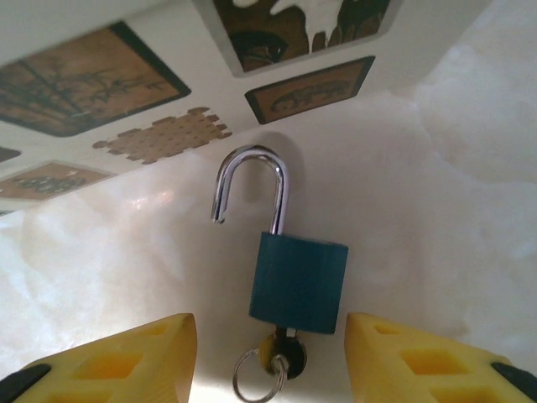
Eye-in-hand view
1. Operator here: in the gripper camera, should I jog up or down to aim at the padlock at pixel column 299, row 282? Format: JSON
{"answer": "up"}
2. how far from the key at pixel column 284, row 346 are the gripper tips right now
Report lengths in cm. Format: JSON
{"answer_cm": 0.6}
3. How far must I translate sideways so my jaws align with the padlock at pixel column 299, row 282? Report lengths in cm. Format: JSON Use signs: + is right.
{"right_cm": 0.8}
